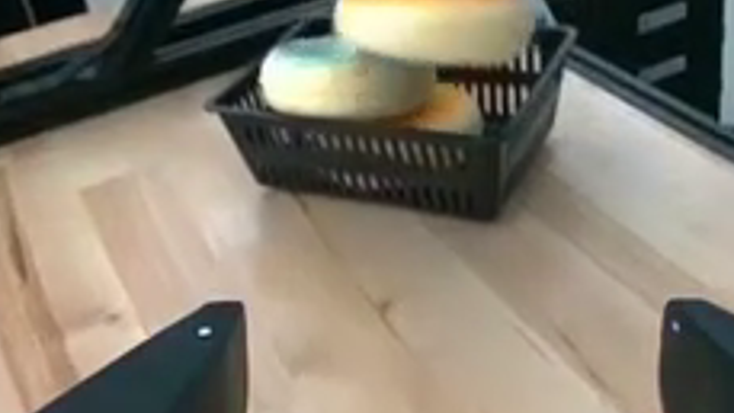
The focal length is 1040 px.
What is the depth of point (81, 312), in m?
0.458
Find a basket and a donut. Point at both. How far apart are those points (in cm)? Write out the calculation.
Basket: pixel (437, 174), depth ~ 46.4 cm
Donut: pixel (415, 20), depth ~ 41.0 cm
Gap across the image ~ 6.3 cm
Depth gap = 46.4 - 41.0 = 5.4 cm
Distance = sqrt(gap across the image**2 + depth gap**2) = sqrt(6.3**2 + 5.4**2) = 8.3 cm
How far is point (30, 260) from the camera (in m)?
0.498
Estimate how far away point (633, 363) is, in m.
0.380
